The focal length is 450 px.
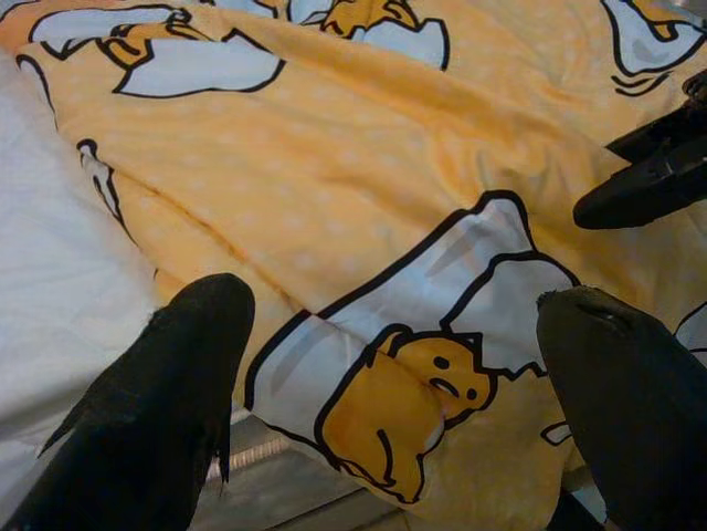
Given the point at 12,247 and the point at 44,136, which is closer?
the point at 12,247

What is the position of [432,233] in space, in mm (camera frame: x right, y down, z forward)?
(47, -20, 288)

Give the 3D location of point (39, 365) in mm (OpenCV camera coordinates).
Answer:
(-202, 63, 285)

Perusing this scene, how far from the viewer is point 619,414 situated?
72 millimetres

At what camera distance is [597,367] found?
0.257 feet

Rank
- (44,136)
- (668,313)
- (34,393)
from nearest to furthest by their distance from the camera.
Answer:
(34,393)
(668,313)
(44,136)

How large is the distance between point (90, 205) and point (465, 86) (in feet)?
0.99

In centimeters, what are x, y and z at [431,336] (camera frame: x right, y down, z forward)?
(4.6, 4.5, 28.7)

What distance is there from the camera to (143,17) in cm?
41.9

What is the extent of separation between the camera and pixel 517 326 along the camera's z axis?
0.978ft

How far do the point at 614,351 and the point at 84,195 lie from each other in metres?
0.40

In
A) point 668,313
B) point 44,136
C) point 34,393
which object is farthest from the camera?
point 44,136

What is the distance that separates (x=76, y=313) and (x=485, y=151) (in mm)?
297

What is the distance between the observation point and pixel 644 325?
2.95 inches

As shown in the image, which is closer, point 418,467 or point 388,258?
point 388,258

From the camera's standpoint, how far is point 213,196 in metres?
0.29

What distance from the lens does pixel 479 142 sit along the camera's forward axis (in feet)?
1.02

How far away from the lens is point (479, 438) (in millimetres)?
358

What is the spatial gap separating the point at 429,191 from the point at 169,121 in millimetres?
193

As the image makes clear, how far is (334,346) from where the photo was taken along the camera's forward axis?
27.9cm

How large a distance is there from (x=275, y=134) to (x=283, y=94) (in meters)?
0.04

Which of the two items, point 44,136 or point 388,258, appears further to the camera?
point 44,136

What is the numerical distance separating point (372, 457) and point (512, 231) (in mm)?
180
